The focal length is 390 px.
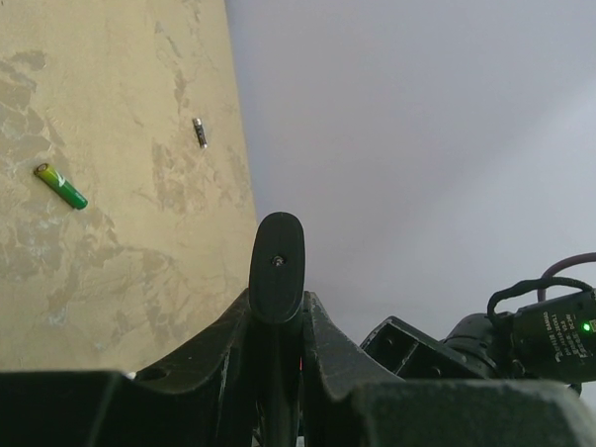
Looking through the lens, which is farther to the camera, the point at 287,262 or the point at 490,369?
the point at 490,369

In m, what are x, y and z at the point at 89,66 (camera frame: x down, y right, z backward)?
(-0.140, -0.186, -0.345)

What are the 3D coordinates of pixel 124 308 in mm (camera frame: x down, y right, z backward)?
(76, -156, -343)

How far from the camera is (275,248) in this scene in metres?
0.109

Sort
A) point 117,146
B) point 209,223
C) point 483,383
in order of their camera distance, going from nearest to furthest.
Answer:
1. point 483,383
2. point 117,146
3. point 209,223

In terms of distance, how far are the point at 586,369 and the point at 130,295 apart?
35.7cm

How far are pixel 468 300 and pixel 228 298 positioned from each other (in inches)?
19.38

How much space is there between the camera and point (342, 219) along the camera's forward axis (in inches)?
32.36

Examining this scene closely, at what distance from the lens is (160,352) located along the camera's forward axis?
0.390 meters

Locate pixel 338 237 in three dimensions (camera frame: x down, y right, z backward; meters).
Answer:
(0.031, 0.087, -0.823)

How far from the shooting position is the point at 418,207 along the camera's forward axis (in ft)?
2.608

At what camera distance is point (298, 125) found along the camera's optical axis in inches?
32.95

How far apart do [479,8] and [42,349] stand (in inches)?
35.73

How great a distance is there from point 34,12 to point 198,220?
28.6 centimetres

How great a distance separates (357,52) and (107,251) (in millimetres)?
683

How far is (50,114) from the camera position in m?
0.292

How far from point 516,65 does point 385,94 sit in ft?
0.849

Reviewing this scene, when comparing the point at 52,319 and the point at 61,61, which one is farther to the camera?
the point at 61,61

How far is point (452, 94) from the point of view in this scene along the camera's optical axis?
0.783m

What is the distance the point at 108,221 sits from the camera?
0.339 m

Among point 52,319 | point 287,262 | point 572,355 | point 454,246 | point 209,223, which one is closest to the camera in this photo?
point 287,262

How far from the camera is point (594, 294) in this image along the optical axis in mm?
238

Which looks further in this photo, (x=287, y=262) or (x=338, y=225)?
(x=338, y=225)
